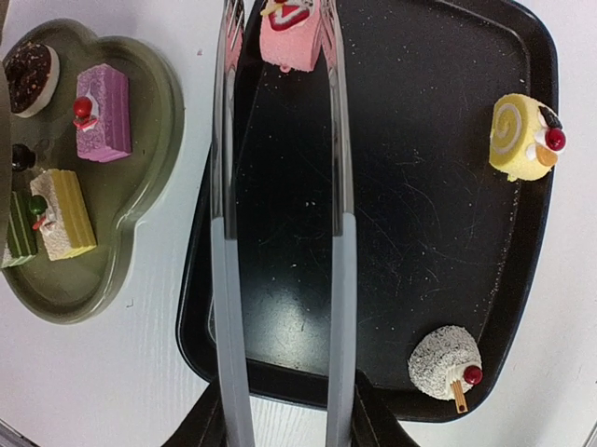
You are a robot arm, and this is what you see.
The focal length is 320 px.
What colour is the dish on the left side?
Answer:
Olive green.
Along the approach vector, what's the offset from the TCP to the black tray at pixel (421, 185)?
Answer:
13.8 cm
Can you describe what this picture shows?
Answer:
A gripper with long prongs reaches over a black tray holding a few small toy-like cakes, with more of them on a green dish to the left.
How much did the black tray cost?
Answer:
I can't tell from the photo.
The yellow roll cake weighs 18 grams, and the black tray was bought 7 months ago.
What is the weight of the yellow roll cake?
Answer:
18 grams.
